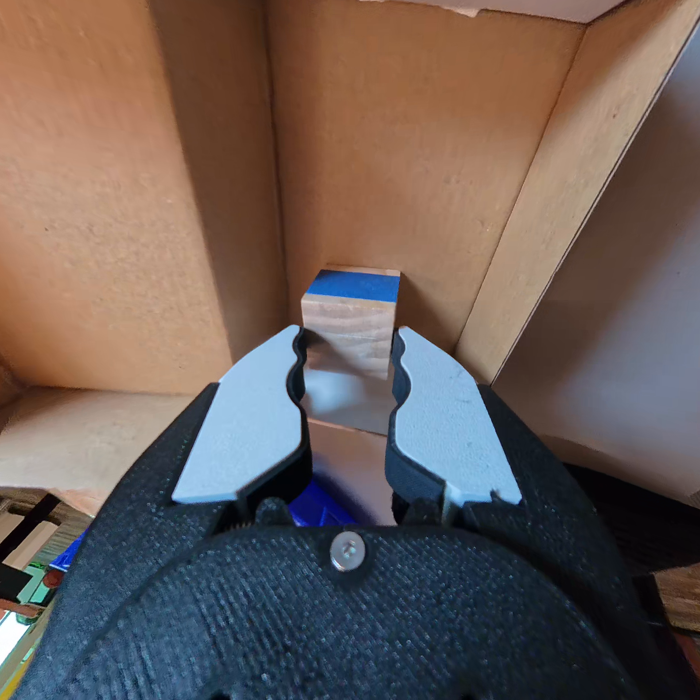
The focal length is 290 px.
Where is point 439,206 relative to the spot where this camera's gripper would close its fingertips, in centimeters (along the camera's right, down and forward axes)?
(3.8, -5.2, -2.0)

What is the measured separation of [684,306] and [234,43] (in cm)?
20.3

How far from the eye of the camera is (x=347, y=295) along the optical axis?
0.123 meters

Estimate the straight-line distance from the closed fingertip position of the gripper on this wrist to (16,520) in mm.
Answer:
5848

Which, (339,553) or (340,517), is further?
(340,517)

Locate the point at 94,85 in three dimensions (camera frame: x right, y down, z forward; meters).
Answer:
(-0.062, -0.064, 0.071)

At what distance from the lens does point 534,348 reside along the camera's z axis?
0.159m

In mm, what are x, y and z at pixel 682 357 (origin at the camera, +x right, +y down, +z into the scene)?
(166, 4, 147)

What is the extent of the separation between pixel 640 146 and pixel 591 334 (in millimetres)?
81

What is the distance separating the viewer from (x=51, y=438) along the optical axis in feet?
0.406

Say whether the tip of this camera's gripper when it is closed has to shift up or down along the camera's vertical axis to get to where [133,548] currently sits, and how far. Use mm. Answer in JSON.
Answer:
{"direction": "down", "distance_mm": 45}

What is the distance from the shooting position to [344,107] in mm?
110

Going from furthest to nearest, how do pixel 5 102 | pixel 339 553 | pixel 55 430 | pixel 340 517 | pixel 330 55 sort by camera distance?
1. pixel 340 517
2. pixel 55 430
3. pixel 330 55
4. pixel 5 102
5. pixel 339 553

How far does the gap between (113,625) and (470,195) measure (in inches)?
6.02

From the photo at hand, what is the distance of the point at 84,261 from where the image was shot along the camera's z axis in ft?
0.328

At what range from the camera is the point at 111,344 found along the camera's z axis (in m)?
0.123

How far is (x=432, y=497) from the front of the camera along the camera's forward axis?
6.6cm

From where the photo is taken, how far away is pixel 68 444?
0.123 metres

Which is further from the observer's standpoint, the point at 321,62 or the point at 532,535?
the point at 321,62

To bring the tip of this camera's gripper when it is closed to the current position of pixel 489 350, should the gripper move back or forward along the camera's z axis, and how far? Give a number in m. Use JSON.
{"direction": "back", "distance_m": 0.025}

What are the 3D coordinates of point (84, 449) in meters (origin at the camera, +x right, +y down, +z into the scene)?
(-0.110, 0.041, 0.122)

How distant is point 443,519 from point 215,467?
5.3cm

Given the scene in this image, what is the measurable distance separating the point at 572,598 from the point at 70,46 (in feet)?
0.493

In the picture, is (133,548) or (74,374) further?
(74,374)

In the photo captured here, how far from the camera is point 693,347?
0.143m

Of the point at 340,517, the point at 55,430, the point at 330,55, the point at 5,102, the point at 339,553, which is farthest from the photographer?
the point at 340,517

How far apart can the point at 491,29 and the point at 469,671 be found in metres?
0.154
